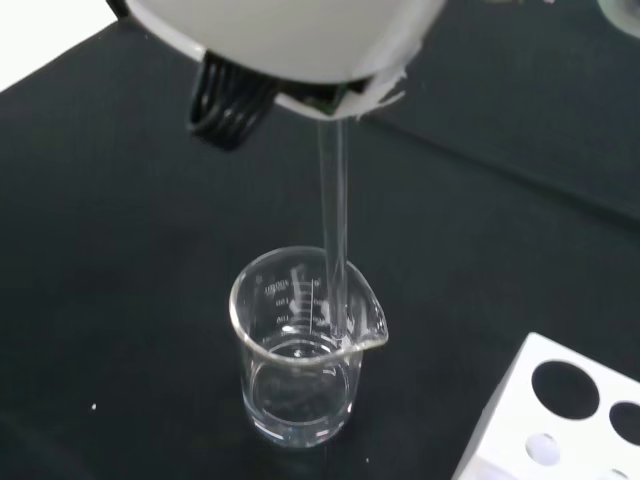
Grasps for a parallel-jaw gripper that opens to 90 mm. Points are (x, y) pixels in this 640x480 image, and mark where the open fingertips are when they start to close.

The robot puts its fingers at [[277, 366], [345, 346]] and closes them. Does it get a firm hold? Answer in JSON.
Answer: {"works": false, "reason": "too_narrow"}

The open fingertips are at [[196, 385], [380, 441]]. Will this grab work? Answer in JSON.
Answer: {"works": false, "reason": "slips"}

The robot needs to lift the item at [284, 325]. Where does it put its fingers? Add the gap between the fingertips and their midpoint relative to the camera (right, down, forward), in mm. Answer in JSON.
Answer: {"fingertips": [[216, 332], [396, 338]], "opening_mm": 90, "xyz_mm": [-8, 48, 305]}

